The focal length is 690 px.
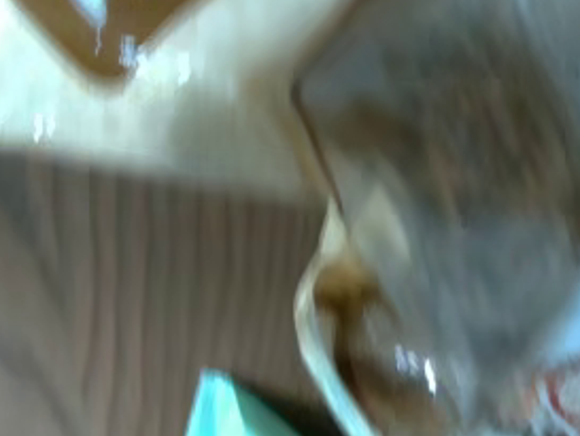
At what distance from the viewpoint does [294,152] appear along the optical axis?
10.4 cm

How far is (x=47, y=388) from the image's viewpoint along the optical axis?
237 millimetres

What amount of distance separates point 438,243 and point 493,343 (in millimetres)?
30

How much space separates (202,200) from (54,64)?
7.9 cm

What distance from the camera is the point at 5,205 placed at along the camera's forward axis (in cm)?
18.8

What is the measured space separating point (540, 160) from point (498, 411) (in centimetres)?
5.7

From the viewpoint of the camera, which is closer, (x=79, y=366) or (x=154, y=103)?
(x=154, y=103)

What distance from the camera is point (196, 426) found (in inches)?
8.93

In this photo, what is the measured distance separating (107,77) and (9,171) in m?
0.089

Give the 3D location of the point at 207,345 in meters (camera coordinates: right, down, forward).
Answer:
(-0.026, 0.040, 0.217)

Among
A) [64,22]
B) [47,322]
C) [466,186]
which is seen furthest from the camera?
[47,322]

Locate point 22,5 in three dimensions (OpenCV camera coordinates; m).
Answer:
(-0.041, -0.033, 0.105)

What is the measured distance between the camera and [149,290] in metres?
0.204

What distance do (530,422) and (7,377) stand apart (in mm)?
167

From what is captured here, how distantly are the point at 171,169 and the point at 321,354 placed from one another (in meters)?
0.062

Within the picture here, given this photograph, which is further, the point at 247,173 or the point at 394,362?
the point at 394,362

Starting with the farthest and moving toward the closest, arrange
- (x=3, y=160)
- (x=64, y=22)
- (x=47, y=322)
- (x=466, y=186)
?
(x=47, y=322) → (x=3, y=160) → (x=466, y=186) → (x=64, y=22)

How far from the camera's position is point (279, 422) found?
0.228 metres

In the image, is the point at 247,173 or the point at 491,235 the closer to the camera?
the point at 247,173

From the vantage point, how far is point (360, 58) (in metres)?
0.106

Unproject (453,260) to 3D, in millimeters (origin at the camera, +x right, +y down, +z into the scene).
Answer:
(31, 8, 132)

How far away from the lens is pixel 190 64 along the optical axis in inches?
3.94

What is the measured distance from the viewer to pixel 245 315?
8.19 inches
